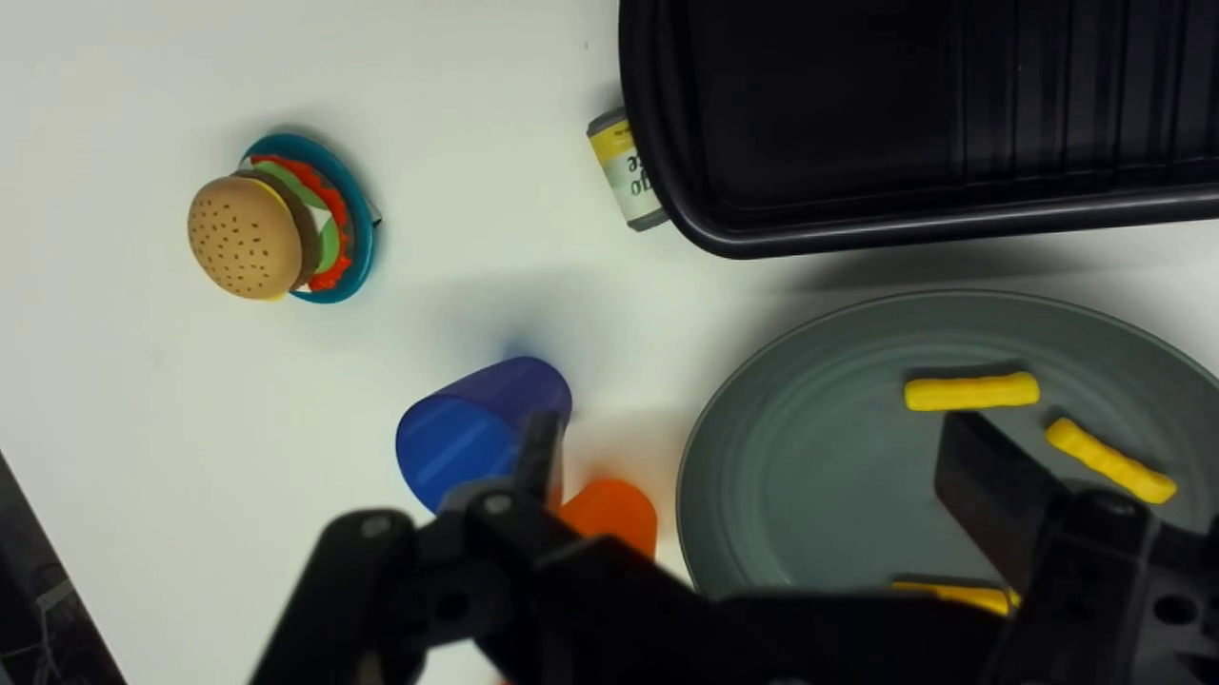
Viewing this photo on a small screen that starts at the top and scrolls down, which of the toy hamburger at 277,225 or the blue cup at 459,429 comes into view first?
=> The toy hamburger.
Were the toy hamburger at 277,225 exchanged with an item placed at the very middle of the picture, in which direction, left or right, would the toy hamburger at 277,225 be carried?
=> Right.
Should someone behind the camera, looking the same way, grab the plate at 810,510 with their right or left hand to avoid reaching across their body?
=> Right.
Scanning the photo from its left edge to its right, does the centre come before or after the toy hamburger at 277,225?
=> After.
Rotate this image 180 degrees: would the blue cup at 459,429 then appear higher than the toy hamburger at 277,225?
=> Yes.
